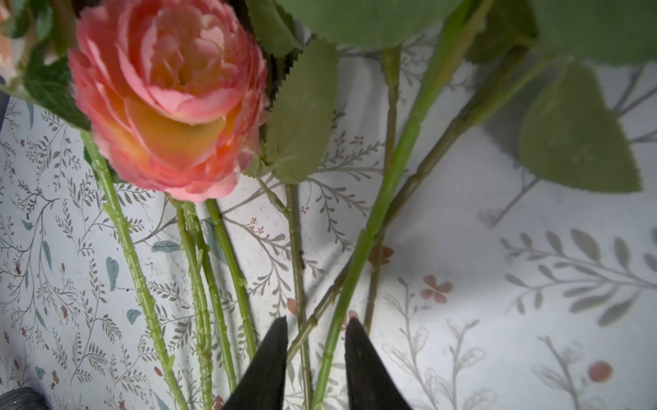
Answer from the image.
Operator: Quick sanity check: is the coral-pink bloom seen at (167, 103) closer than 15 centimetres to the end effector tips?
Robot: Yes.
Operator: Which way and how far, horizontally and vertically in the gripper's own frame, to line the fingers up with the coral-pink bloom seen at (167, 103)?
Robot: Left: 4.8 centimetres, then up: 8.1 centimetres.
